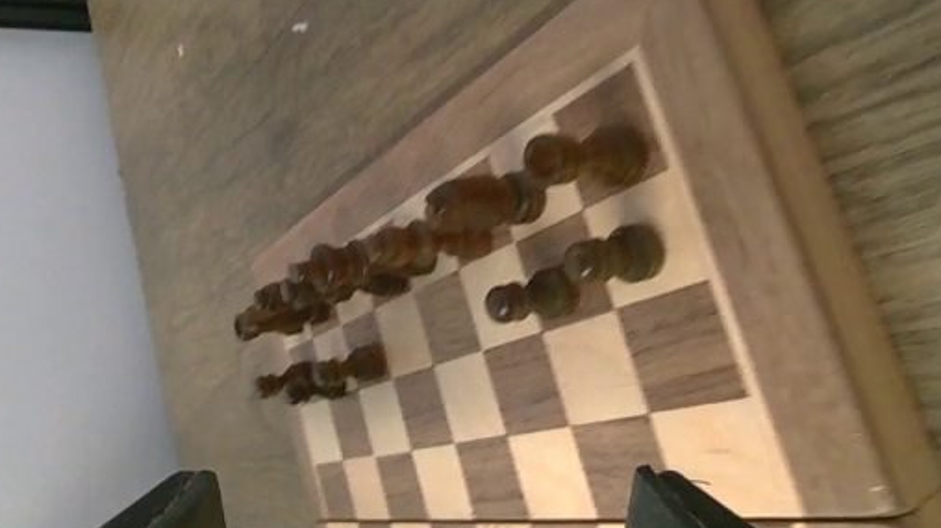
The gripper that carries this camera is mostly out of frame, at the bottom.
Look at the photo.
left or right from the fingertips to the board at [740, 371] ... right
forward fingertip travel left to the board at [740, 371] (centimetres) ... 8
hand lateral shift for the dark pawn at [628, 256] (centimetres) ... 5 right
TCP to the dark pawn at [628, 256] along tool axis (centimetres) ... 10
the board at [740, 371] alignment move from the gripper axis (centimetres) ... 8 right / 3 down
